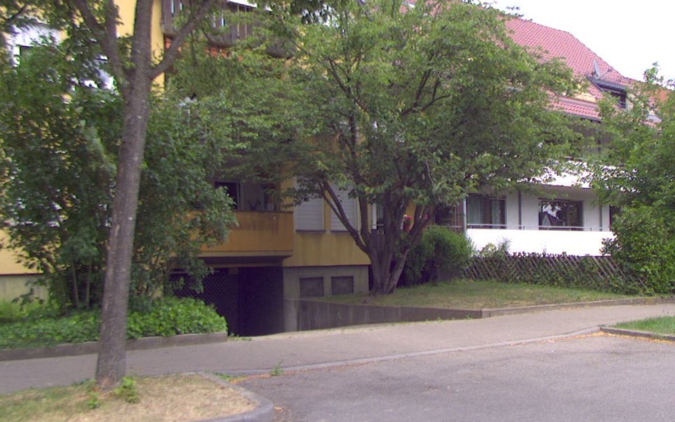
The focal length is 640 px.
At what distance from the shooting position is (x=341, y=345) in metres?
9.46

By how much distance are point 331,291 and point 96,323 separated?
1013 centimetres

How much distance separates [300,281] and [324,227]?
5.44 ft

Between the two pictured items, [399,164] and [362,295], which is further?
[362,295]

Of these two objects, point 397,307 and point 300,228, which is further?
point 300,228

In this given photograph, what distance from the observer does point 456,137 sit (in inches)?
590

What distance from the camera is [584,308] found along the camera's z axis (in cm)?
1349

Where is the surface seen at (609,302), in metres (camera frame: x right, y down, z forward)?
(6.53, 2.10, 14.58)

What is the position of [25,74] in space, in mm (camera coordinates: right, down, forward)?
(-3742, -1579, 8229)

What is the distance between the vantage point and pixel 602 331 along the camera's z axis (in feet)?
36.2

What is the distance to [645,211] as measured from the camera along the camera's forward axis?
1583cm

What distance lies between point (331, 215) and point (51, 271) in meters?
9.52

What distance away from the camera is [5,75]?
8081 millimetres

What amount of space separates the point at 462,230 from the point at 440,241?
1100mm

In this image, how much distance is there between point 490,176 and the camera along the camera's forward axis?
12.0m

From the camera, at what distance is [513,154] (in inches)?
516

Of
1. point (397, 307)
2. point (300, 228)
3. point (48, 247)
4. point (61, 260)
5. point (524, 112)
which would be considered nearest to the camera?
point (61, 260)

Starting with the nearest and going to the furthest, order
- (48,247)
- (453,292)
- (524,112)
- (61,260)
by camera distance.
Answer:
(61,260) < (48,247) < (524,112) < (453,292)

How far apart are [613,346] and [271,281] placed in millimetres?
11110

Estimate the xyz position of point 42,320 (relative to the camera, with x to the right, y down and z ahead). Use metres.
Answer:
(-4.10, 1.50, 9.31)

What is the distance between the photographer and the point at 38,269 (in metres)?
9.94

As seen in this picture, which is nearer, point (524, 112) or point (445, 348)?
point (445, 348)

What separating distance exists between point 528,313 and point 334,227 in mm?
7506
